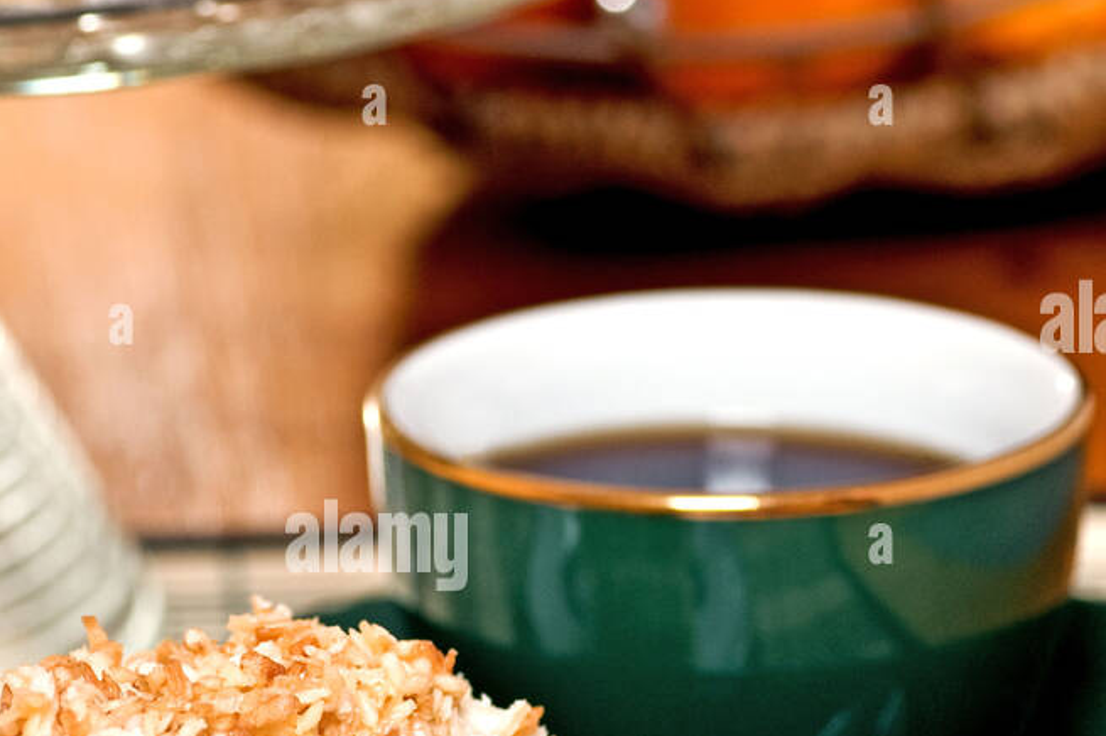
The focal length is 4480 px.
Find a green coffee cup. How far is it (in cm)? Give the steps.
Location: (748, 593)
Edges: (375, 480), (1051, 635)
Size in the image = √((1051 − 375)² + (635 − 480)²) = 694 px
Actual size ≈ 9.2 cm
Depth = focal length × actual size / size in the image = 4480 × 9.2 / 694 = 59.4 cm
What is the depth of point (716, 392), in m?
0.648
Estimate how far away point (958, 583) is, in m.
0.585
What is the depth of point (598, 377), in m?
0.648
